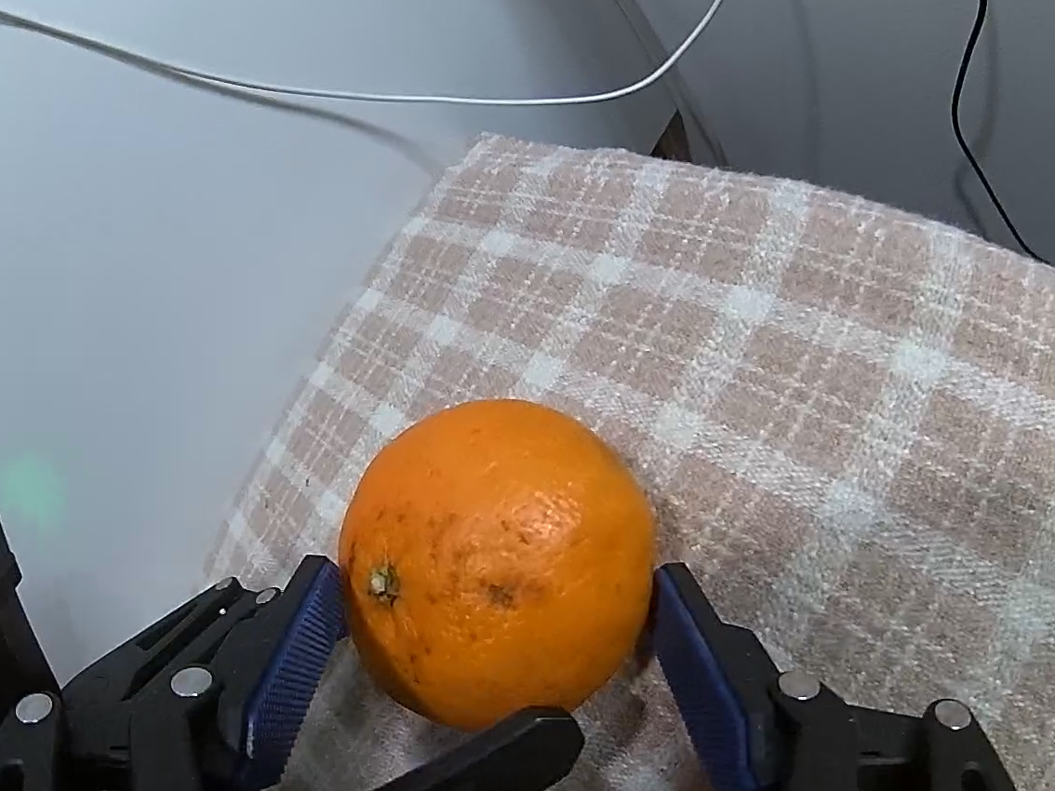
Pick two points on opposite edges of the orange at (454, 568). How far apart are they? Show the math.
Physical span ≈ 6.1 cm
Edge pixels: (344, 589), (655, 531)
Span in pixels = √((655 - 344)² + (589 - 531)²) = 316 px
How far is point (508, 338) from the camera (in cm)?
17.4
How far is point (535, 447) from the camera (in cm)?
10.1
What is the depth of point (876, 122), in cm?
25.5
